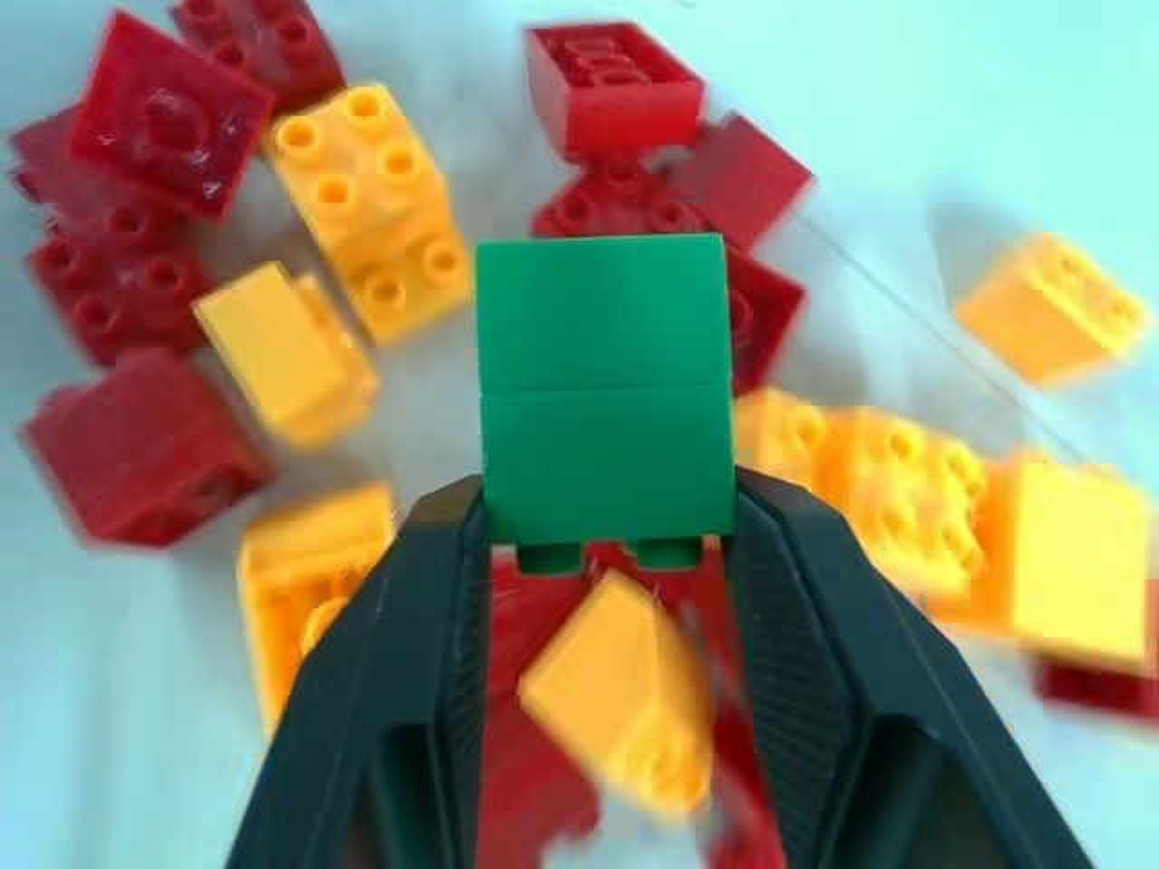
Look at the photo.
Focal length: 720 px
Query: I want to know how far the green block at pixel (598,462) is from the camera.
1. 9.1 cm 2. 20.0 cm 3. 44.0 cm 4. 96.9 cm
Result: 1
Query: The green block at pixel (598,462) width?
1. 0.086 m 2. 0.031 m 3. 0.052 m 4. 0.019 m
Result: 4
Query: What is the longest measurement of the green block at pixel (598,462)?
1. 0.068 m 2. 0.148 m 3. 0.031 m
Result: 3
